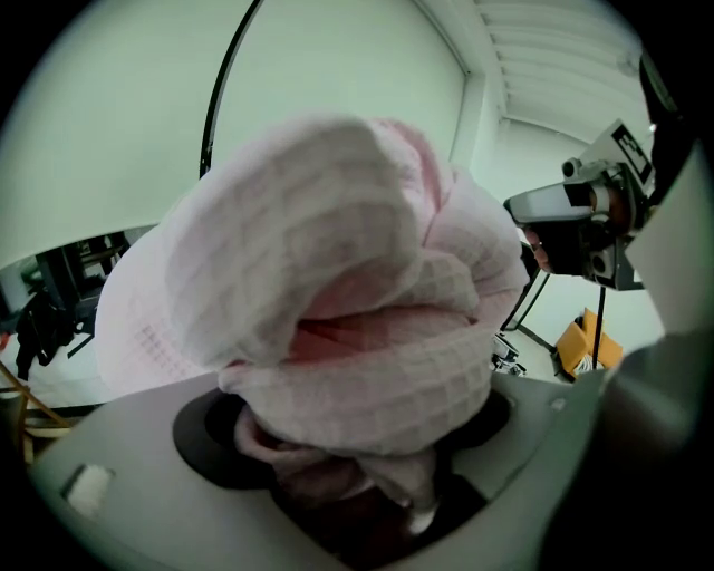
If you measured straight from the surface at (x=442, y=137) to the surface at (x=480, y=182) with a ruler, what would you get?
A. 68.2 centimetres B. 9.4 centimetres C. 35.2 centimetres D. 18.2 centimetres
A. 68.2 centimetres
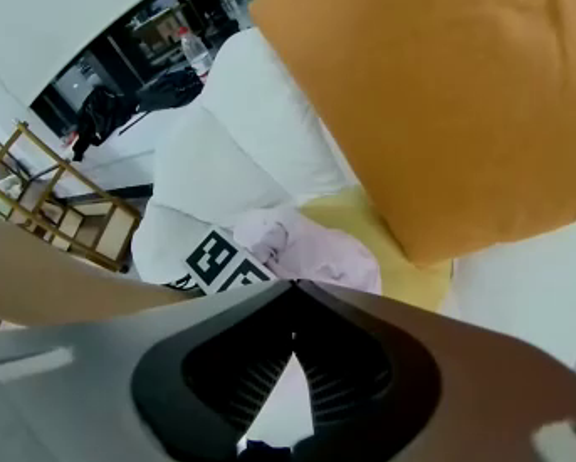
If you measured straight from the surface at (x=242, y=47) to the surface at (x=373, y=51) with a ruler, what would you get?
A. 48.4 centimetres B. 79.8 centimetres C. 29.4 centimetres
C. 29.4 centimetres
